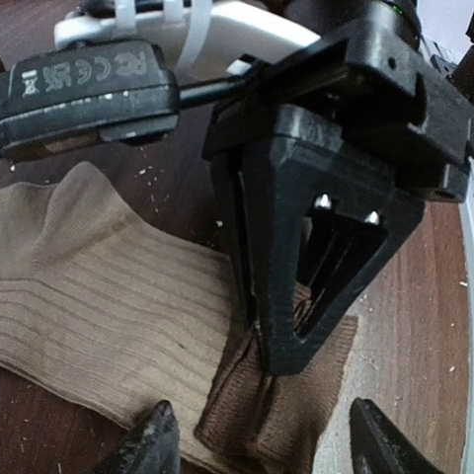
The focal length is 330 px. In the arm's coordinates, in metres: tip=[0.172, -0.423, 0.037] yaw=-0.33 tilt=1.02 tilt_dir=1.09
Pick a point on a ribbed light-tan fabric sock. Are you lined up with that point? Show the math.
Ribbed light-tan fabric sock: pixel (65, 291)
Where the gripper would land if lowered straight down: (252, 418)
Offset right in the image: about -0.077 m
Offset up in the image: about 0.040 m
Image right, in the arm's axes = (cos(yaw), sin(yaw)) = (cos(-0.33), sin(-0.33)) = (0.946, -0.324)
Image up, in the arm's axes = (-sin(yaw), cos(yaw)) = (0.324, 0.946)
Move = offset right * image right + offset up * image up = -0.077 * (0.946, -0.324) + 0.040 * (0.324, 0.946) = (-0.060, 0.063) m
Target = tip + move = (0.172, -0.423) + (-0.060, 0.063) = (0.112, -0.360) m
Length of the move = sqrt((-0.060)^2 + 0.063^2) = 0.087 m
Lined up (within 0.02 m)? 0.087 >= 0.02, so no
